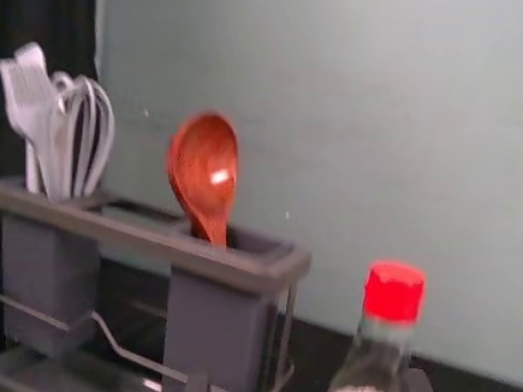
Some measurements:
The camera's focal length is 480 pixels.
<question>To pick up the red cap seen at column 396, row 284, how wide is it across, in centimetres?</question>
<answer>I'd put it at 2.8 centimetres.</answer>
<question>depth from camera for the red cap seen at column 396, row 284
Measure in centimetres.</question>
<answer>Maybe 23.0 centimetres.</answer>
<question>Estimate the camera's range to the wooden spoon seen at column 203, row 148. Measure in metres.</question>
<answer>Depth: 0.297 metres.</answer>
